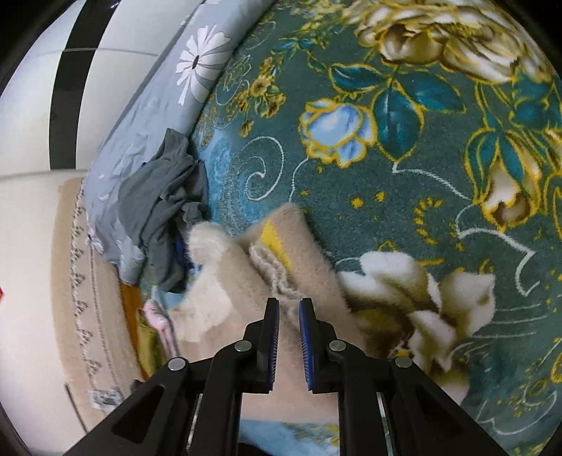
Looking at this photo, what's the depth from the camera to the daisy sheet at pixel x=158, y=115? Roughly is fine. Approximately 44 cm
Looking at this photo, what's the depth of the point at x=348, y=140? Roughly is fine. Approximately 16 cm
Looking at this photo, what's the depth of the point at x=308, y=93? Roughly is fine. Approximately 18 cm
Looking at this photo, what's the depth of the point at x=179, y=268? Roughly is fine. Approximately 41 cm
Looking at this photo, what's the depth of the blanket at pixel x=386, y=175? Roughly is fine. Approximately 14 cm
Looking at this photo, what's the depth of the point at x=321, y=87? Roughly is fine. Approximately 17 cm
